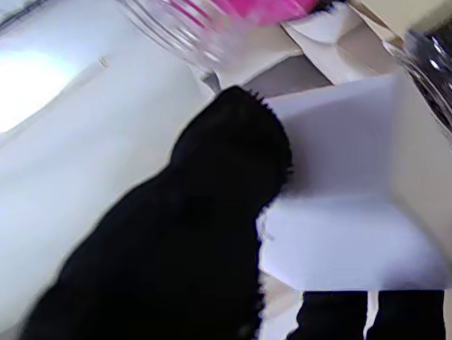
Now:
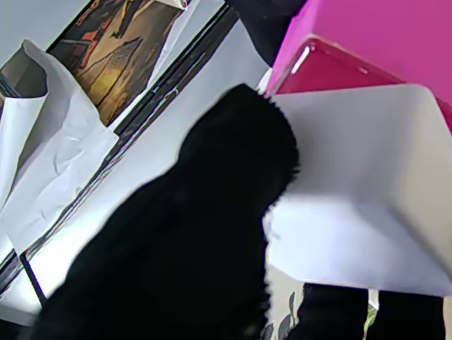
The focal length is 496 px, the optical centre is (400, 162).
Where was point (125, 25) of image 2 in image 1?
out of view
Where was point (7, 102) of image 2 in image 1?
out of view
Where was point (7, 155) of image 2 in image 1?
out of view
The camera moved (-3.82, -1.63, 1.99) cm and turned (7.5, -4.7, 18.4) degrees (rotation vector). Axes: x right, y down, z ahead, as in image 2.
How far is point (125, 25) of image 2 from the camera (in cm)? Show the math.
Same point in image 1: out of view, so can't triangulate
Depth by eye ≈ 220.7 cm
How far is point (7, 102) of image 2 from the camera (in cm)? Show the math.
Same point in image 1: out of view, so can't triangulate
Depth by eye ≈ 178.9 cm
